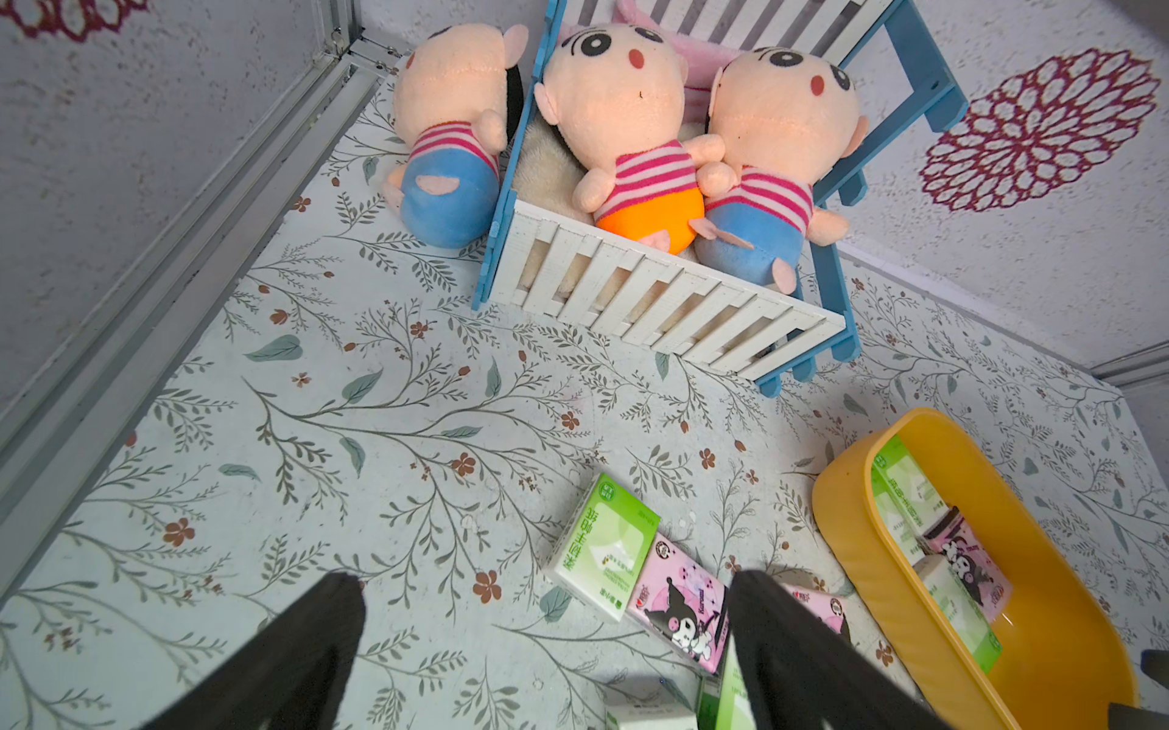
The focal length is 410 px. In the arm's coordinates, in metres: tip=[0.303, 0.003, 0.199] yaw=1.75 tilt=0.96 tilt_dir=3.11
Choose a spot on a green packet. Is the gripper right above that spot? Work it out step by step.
Green packet: pixel (603, 549)
Spot straight below the gripper: (468, 584)
Offset right in the picture ~ 0.080 m
Offset up in the picture ~ 0.018 m
Picture right, in the arm's axes = (cos(yaw), sin(yaw)) = (cos(1.75), sin(1.75)) = (-0.178, 0.984)
Picture up, in the arm's axes = (-sin(yaw), cos(yaw)) = (-0.984, -0.178)
Move = offset right * picture right + offset up * picture up = 0.080 * (-0.178, 0.984) + 0.018 * (-0.984, -0.178) = (-0.032, 0.076) m
Goal = tip + move = (0.303, 0.003) + (-0.032, 0.076) = (0.271, 0.079) m
Distance to move = sqrt((-0.032)**2 + 0.076**2) = 0.082 m
Lined up (within 0.02 m)? 0.082 >= 0.02, so no
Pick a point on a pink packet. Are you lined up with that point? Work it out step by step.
Pink packet: pixel (679, 597)
Spot straight below the gripper: (468, 584)
Offset right in the picture ~ 0.139 m
Offset up in the picture ~ -0.008 m
Picture right, in the arm's axes = (cos(yaw), sin(yaw)) = (cos(1.75), sin(1.75)) = (-0.178, 0.984)
Picture up, in the arm's axes = (-sin(yaw), cos(yaw)) = (-0.984, -0.178)
Move = offset right * picture right + offset up * picture up = 0.139 * (-0.178, 0.984) + (-0.008) * (-0.984, -0.178) = (-0.017, 0.138) m
Goal = tip + move = (0.303, 0.003) + (-0.017, 0.138) = (0.286, 0.141) m
Distance to move = sqrt((-0.017)**2 + 0.138**2) = 0.139 m
Lined up (within 0.02 m)? 0.139 >= 0.02, so no
